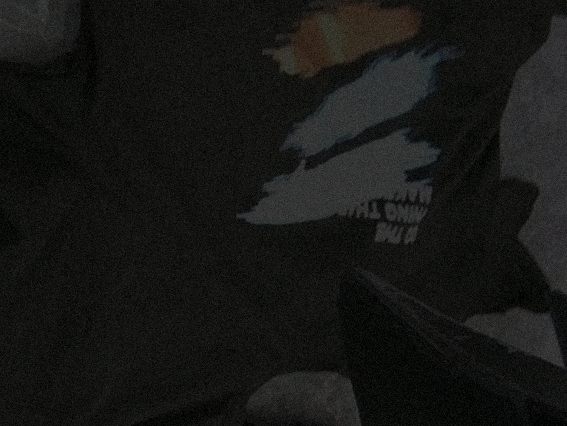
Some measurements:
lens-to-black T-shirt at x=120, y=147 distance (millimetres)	298
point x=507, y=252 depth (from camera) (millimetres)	684
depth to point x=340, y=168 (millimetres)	447
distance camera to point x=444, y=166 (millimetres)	552
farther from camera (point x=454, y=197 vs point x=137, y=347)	point x=454, y=197
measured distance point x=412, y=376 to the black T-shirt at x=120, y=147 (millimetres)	222
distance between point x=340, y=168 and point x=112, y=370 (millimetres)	215
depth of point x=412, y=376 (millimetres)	111
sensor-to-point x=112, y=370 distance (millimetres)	317
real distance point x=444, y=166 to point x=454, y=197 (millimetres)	43
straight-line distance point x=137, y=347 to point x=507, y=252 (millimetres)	467
